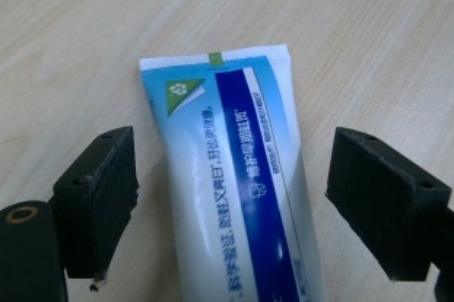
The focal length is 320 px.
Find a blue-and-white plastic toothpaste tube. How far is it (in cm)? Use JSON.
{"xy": [219, 94], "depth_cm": 10.8}
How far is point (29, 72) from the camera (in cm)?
13.1
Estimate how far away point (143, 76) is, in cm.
12.1
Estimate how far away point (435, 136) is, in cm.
12.8
